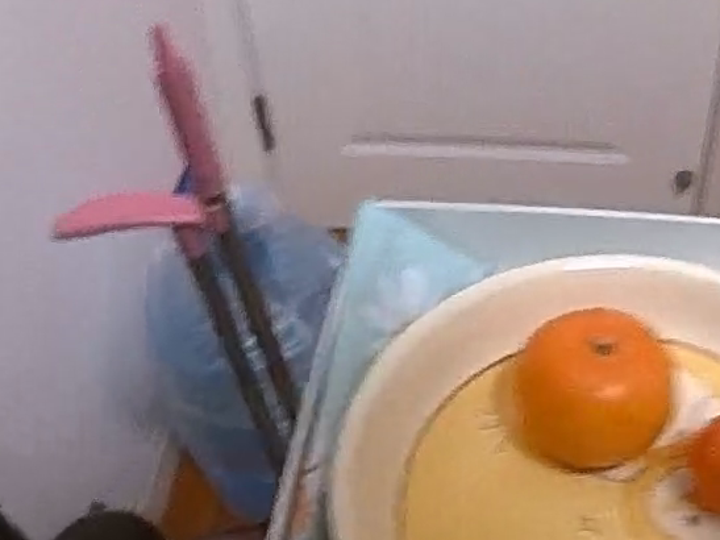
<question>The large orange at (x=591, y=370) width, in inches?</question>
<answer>2.1</answer>
